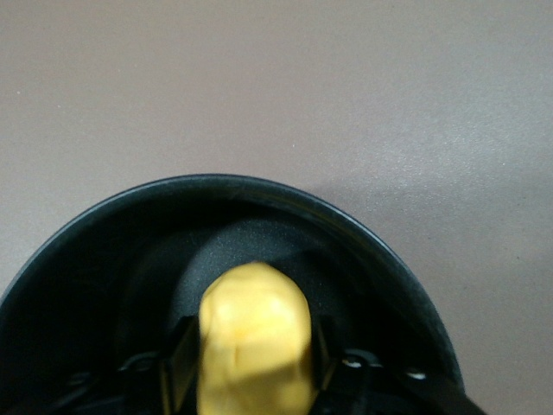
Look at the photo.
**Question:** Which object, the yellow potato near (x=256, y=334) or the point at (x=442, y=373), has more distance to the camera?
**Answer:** The yellow potato near (x=256, y=334).

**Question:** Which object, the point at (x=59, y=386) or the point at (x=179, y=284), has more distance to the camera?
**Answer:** The point at (x=179, y=284).

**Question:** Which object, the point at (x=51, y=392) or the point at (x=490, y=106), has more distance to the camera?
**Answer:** The point at (x=490, y=106).

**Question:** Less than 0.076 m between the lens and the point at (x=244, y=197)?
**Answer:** No.

